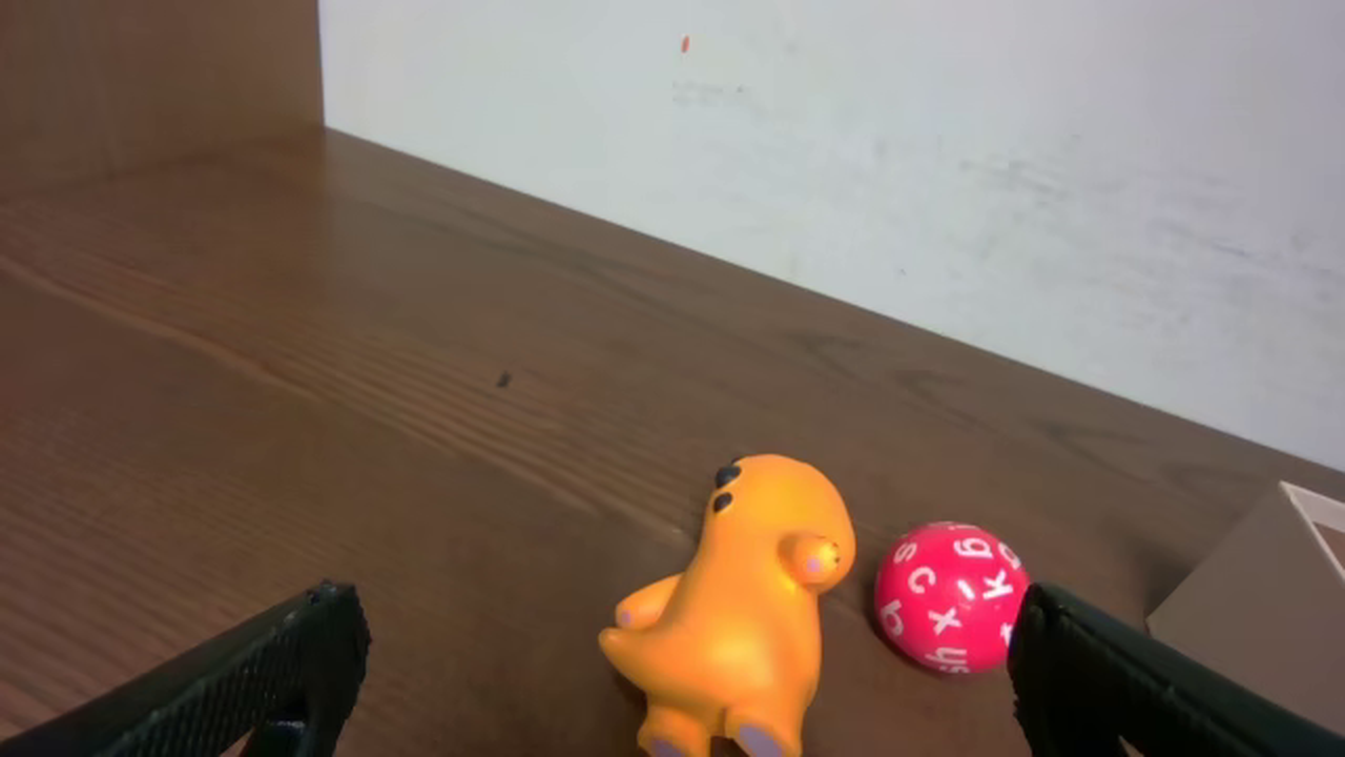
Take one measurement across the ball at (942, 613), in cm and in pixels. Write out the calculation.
True span ≈ 6.2 cm
Endpoints: (927, 664), (969, 526)
Apparent span = √((969 − 927)² + (664 − 526)²) = 144 px
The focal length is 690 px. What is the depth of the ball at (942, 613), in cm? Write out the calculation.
Distance from the camera = focal length × true span ÷ apparent span = 690 × 6.2 ÷ 144 = 29.7 cm
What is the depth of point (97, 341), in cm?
36.1
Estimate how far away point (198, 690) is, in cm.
6.5
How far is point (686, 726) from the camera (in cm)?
22.4
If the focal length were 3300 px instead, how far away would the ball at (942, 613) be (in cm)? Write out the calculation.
Distance from the camera = focal length × true span ÷ apparent span = 3300 × 6.2 ÷ 144 = 142.1 cm
